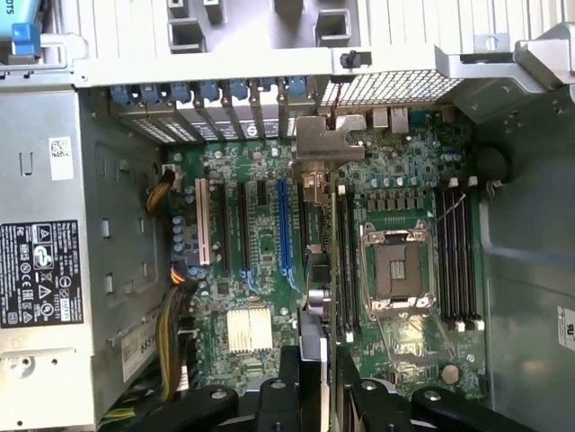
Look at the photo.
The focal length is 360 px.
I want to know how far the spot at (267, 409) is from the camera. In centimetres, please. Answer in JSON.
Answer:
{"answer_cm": 8.4}
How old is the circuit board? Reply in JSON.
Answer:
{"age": null, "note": "can't tell from the photo"}
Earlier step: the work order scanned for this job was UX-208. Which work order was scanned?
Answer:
The work order scanned was UX-208.
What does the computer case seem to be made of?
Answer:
It seems to be made of grey sheet metal.
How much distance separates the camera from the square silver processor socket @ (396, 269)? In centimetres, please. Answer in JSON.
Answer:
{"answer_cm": 36.9}
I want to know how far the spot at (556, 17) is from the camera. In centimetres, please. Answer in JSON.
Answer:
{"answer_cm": 39.7}
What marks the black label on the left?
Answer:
white text and warning symbols
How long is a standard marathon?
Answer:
about 42.2 kilometres
